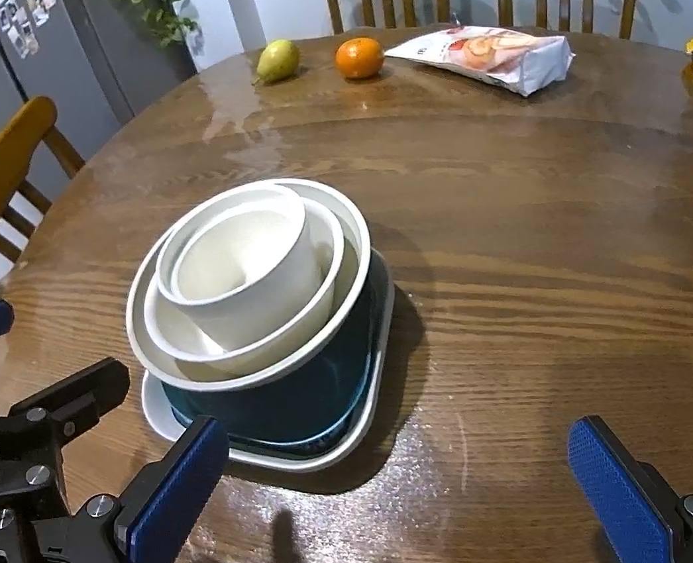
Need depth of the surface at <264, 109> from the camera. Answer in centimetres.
The surface at <264, 109> is at a depth of 47.8 cm.
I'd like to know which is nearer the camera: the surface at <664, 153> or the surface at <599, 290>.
Of the surface at <664, 153> and the surface at <599, 290>, the shallower in depth is the surface at <599, 290>.
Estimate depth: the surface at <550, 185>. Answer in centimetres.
From where the picture was taken, the surface at <550, 185> is about 29.5 cm away.
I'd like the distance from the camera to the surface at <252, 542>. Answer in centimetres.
Measured from the camera, the surface at <252, 542> is 18.1 cm away.
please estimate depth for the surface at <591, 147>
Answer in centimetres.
From the viewpoint of this photo, the surface at <591, 147> is 31.7 cm away.
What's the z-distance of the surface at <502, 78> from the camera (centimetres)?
The surface at <502, 78> lies at roughly 36.9 cm from the camera.
